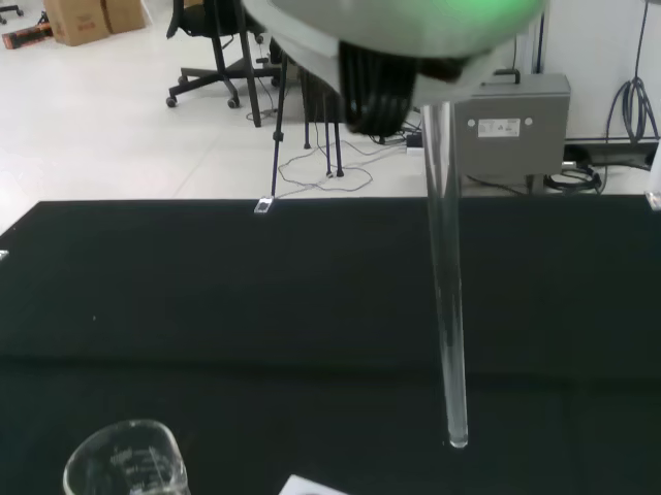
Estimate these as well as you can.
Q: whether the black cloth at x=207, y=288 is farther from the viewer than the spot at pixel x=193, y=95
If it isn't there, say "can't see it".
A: No.
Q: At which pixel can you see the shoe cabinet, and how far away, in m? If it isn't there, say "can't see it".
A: can't see it
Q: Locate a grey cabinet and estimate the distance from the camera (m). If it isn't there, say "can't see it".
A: x=515, y=130, 2.15 m
